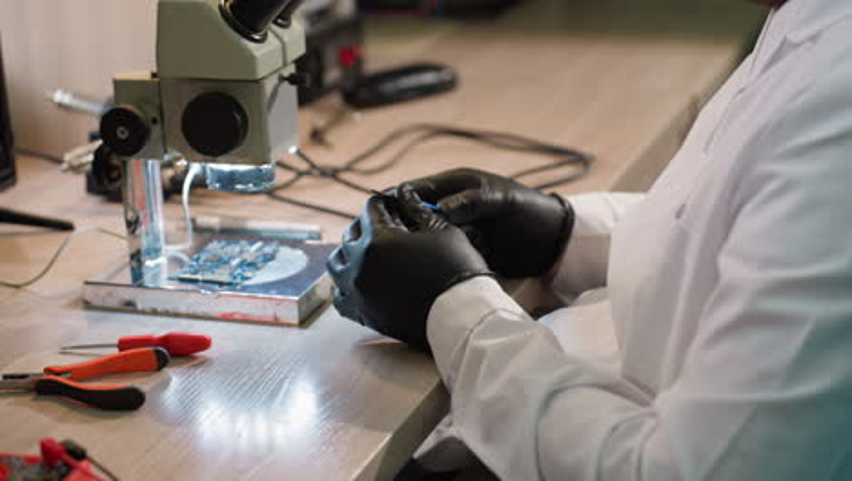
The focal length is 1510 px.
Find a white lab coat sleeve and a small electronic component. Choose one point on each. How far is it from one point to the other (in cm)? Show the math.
White lab coat sleeve: at (590, 241), depth ≈ 158.2 cm
Small electronic component: at (228, 261), depth ≈ 146.0 cm
Difference in the image plane ≈ 36.3 cm
Depth difference = 158.2 - 146.0 = 12.2 cm
Total distance = √(difference in the image plane² + depth difference²) = √(36.3² + 12.2²) = 38.3 cm
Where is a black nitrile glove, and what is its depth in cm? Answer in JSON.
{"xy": [501, 219], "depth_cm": 151.2}
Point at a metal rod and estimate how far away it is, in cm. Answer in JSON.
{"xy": [144, 221], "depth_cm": 146.4}
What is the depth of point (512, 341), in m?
1.290
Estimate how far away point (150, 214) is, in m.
1.467
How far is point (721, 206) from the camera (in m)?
1.213
